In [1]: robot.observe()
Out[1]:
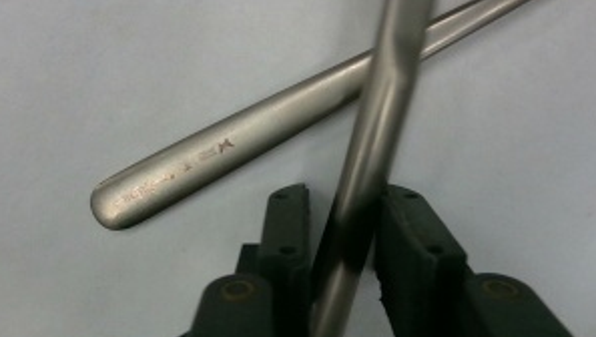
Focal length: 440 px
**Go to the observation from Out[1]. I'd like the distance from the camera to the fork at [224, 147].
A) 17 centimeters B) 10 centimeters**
B) 10 centimeters

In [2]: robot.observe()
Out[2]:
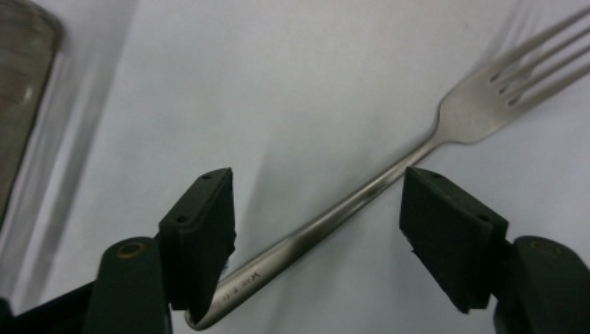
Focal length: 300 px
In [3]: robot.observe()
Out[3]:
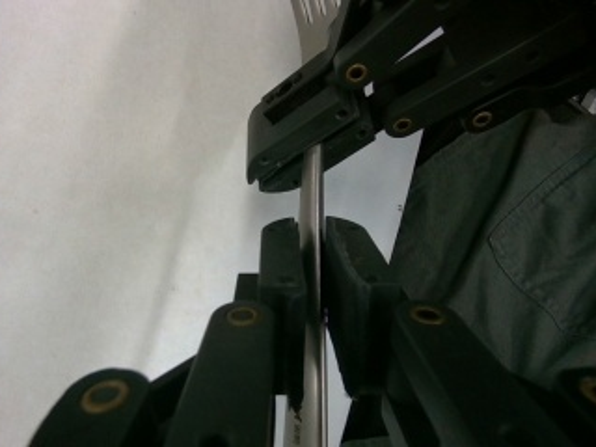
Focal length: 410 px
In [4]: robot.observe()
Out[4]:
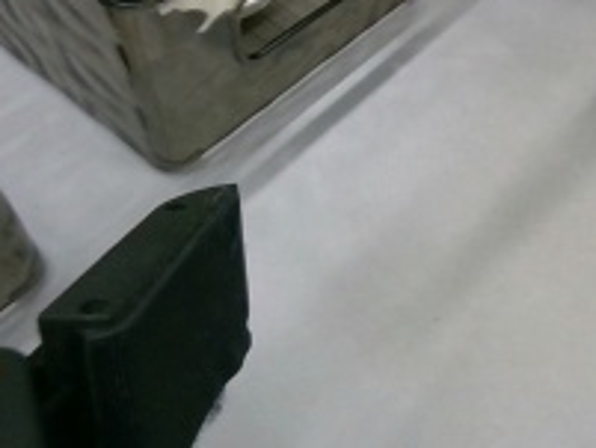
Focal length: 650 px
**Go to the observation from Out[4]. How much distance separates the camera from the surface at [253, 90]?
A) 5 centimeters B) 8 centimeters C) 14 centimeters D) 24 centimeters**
D) 24 centimeters

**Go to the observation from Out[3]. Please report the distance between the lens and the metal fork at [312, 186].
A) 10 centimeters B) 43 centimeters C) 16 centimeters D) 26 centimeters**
A) 10 centimeters

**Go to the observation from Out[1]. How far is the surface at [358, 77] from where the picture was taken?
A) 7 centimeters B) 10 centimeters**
B) 10 centimeters

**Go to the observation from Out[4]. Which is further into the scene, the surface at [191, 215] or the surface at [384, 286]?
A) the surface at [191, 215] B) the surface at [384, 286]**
B) the surface at [384, 286]

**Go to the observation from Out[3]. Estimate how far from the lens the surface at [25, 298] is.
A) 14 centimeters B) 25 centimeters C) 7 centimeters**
A) 14 centimeters

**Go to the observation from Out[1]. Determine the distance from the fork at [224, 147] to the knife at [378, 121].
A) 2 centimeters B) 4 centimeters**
B) 4 centimeters

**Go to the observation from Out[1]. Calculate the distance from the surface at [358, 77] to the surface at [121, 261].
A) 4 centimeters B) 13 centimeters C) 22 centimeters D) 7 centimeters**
D) 7 centimeters

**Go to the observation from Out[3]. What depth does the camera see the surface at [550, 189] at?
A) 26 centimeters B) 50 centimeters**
A) 26 centimeters

